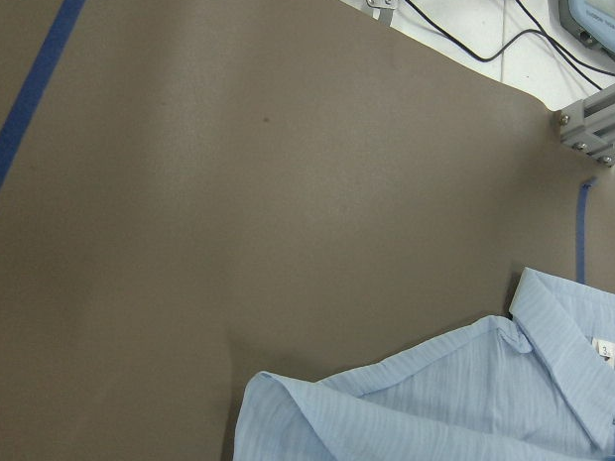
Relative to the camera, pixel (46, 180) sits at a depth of 22.7 centimetres.
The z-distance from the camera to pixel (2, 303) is 20.7 centimetres.
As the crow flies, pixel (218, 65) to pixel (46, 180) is 12.0 centimetres.
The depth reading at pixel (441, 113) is 35.1 centimetres.
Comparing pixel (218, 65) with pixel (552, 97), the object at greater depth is pixel (552, 97).
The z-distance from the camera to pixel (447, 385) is 29.0 centimetres.
